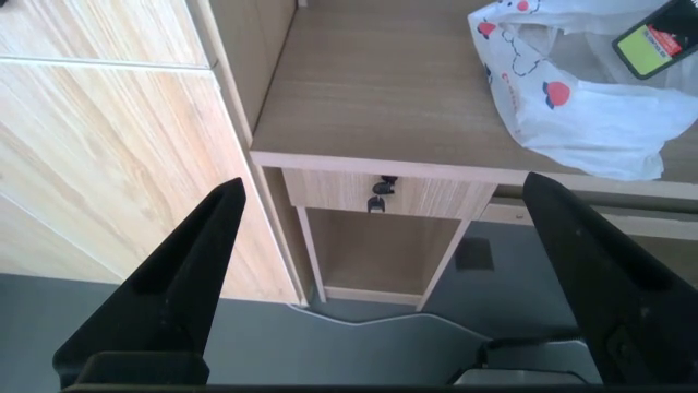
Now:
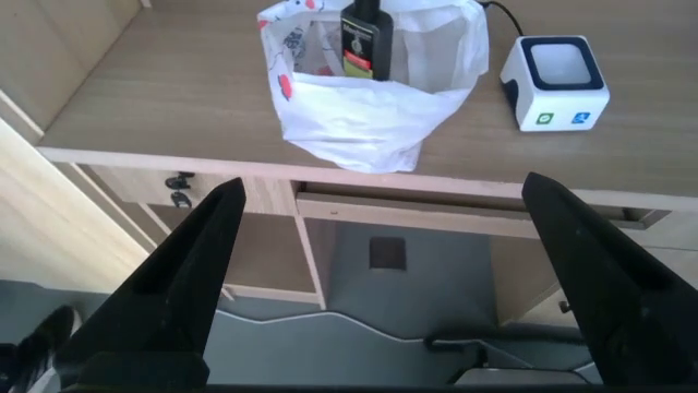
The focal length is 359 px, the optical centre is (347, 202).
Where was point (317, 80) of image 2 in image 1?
[601, 88]
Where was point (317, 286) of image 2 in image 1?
[430, 288]
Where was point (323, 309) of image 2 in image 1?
[418, 311]
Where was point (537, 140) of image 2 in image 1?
out of view
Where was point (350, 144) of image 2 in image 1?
[611, 152]
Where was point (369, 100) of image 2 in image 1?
[648, 108]
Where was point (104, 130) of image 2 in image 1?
[315, 134]
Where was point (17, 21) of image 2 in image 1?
[246, 22]
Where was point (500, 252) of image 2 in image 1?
hidden
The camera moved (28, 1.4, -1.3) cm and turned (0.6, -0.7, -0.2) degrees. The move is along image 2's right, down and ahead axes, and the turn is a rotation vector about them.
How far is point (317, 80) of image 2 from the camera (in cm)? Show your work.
In image 1: (601, 88)
Lens distortion: small
With the camera's turn undone = (601, 88) rotated by (-0.6, 0.7, 0.2) degrees = (607, 92)
Disparity in x = 607 - 317 = 290 px
Pixels from centre = 607 - 347 = 260 px
Depth = (focal length * move right - pixels from centre * move ahead) / disparity = (359 * 28 - 260 * (-1.3)) / 290 = (10052 - (-338)) / 290 = 10390 / 290 = 35.8 cm
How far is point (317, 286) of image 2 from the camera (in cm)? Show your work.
In image 1: (430, 288)
Lens distortion: small
With the camera's turn undone = (430, 288) rotated by (-0.6, 0.7, 0.2) degrees = (435, 293)
Disparity in x = 435 - 317 = 118 px
Pixels from centre = 435 - 347 = 88 px
Depth = (focal length * move right - pixels from centre * move ahead) / disparity = (359 * 28 - 88 * (-1.3)) / 118 = (10052 - (-114.4)) / 118 = 10166.4 / 118 = 86.2 cm
